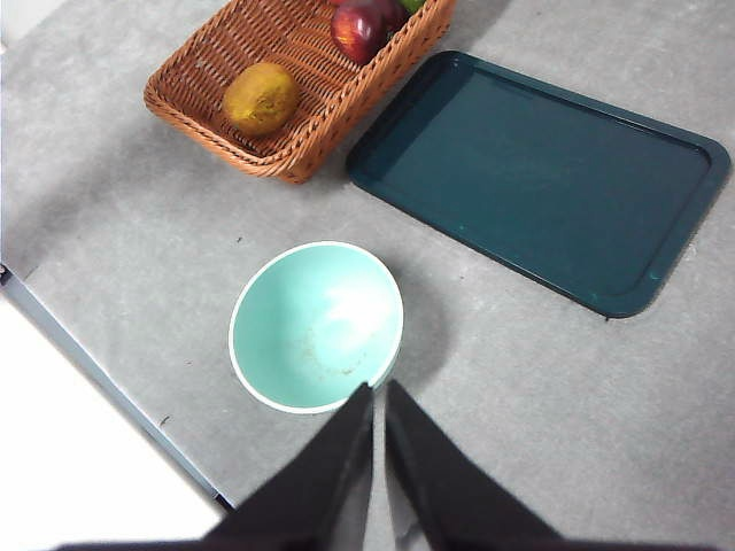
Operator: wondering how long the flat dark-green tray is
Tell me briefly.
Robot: Probably 0.271m.
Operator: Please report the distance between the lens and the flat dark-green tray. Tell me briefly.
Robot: About 0.411m.
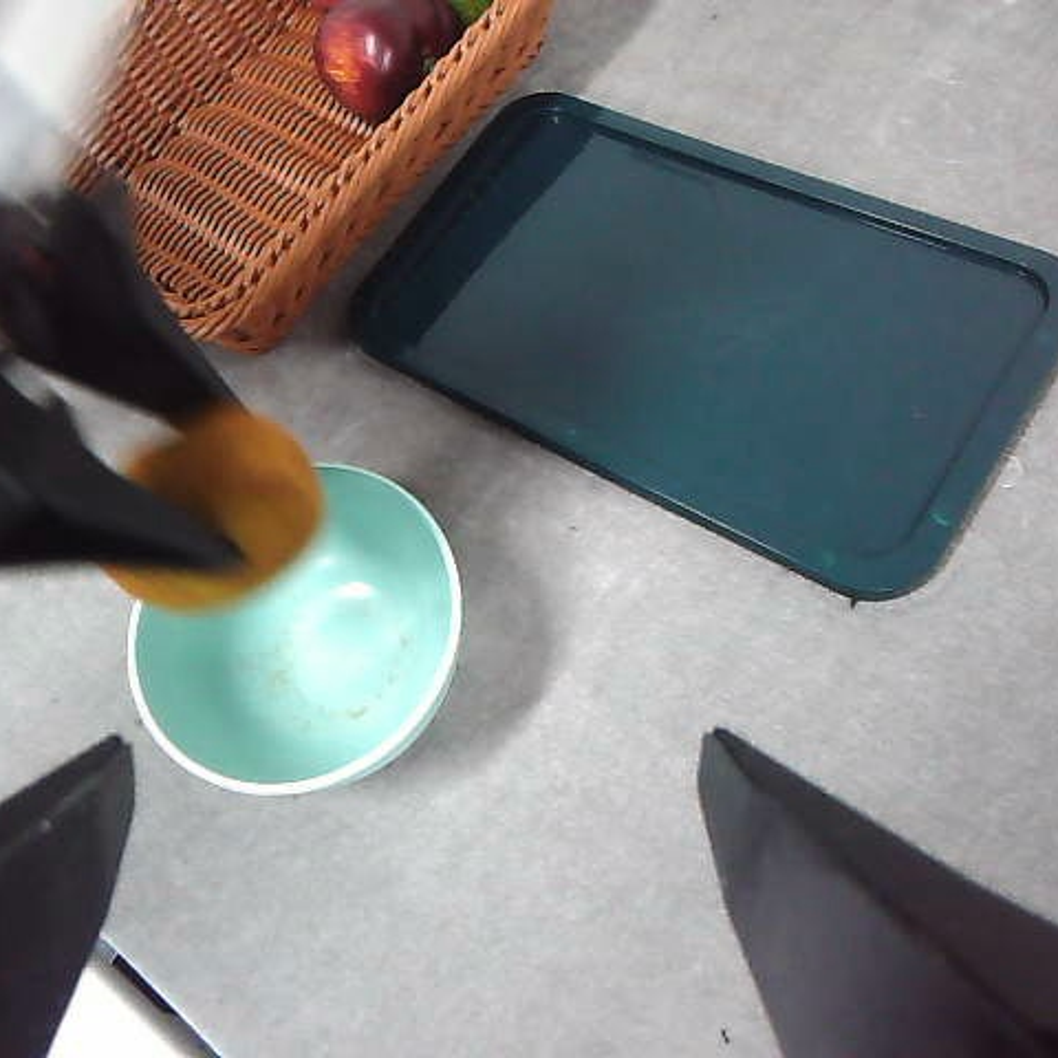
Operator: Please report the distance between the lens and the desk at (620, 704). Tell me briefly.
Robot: About 0.359m.
